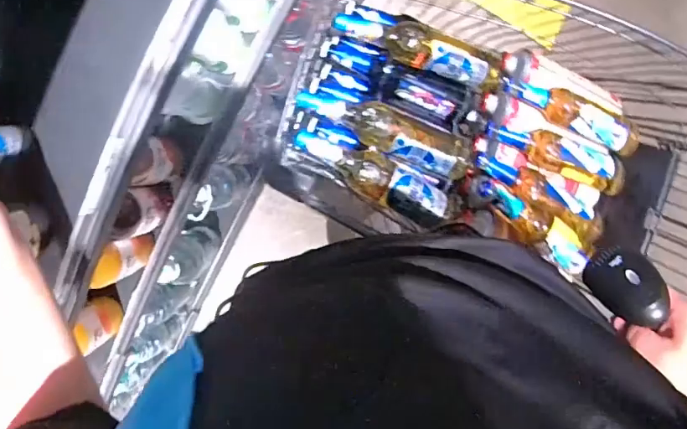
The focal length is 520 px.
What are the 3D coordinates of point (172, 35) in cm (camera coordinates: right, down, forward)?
(-17.5, -20.2, 51.9)

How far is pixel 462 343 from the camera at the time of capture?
29.3 centimetres

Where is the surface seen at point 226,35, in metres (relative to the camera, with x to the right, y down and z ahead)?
(-0.179, -0.303, 0.803)

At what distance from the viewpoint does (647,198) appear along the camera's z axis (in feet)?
2.558

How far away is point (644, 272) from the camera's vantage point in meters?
0.415

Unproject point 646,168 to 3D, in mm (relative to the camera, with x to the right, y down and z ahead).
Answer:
(535, -108, 796)

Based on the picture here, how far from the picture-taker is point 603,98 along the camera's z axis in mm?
866

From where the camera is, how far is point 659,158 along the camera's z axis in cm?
78.1

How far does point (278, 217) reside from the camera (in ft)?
4.618

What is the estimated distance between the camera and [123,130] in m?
0.517

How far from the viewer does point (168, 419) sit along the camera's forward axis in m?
0.233

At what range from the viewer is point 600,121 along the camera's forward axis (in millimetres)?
806
